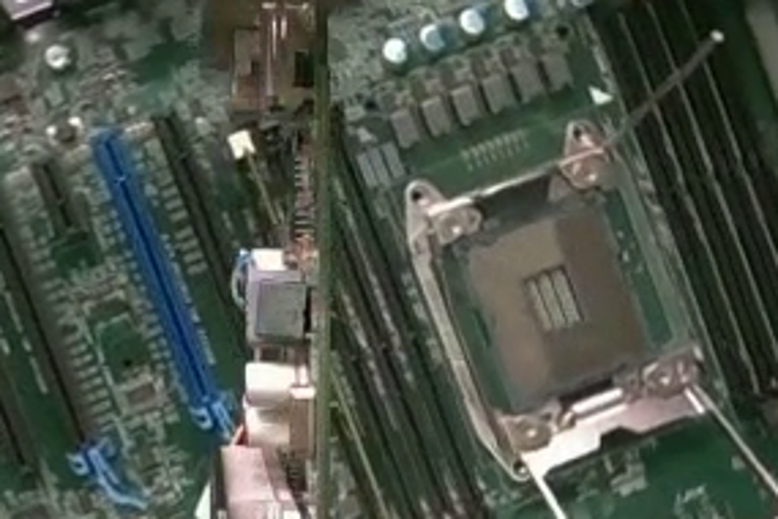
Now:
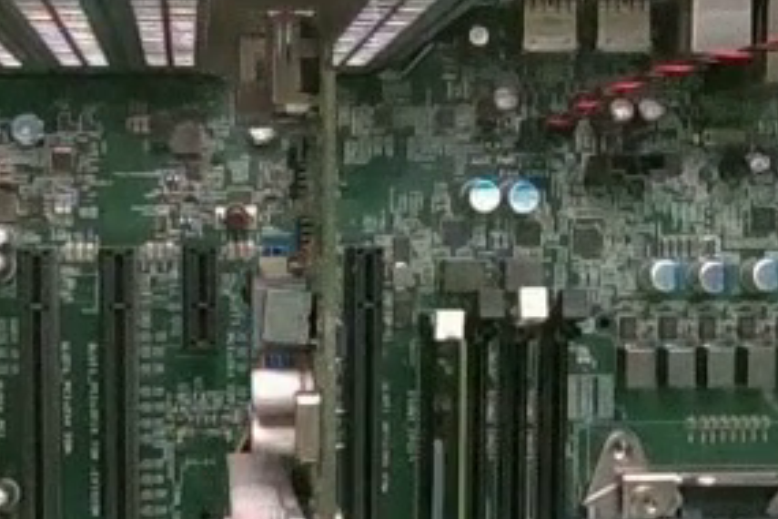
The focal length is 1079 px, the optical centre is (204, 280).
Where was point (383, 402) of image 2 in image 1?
[227, 227]
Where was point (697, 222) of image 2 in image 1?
[411, 4]
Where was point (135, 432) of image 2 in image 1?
[51, 319]
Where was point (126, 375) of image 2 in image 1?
[26, 277]
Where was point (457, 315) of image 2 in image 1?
[243, 133]
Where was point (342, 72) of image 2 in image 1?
out of view
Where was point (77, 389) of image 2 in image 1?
out of view
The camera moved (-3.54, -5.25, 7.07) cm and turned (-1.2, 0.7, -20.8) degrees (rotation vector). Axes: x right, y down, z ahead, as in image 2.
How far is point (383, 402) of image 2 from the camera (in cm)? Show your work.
In image 1: (227, 227)
Lens distortion: small
With the camera's turn undone = (227, 227) rotated by (1.2, -0.7, 20.8) degrees = (236, 214)
Shift in y = 214 - 402 = -188 px
Pixels from centre = 214 - 280 = -66 px
Depth = (focal length * move down - pixels from centre * move ahead) / shift = (1079 * (-5.25) - (-66) * 7.07) / (-188) = (-5664.75 - (-466.62)) / (-188) = -5198.13 / (-188) = 27.6 cm
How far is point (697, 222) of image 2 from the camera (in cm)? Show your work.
In image 1: (411, 4)
Lens distortion: small
With the camera's turn undone = (411, 4) rotated by (1.2, -0.7, 20.8) degrees = (487, 71)
Shift in x = 487 - 697 = -210 px
Pixels from centre = 487 - 204 = 283 px
Depth = (focal length * move right - pixels from centre * move ahead) / shift = (1079 * (-3.54) - 283 * 7.07) / (-210) = (-3819.66 - 2000.81) / (-210) = -5820.47 / (-210) = 27.7 cm
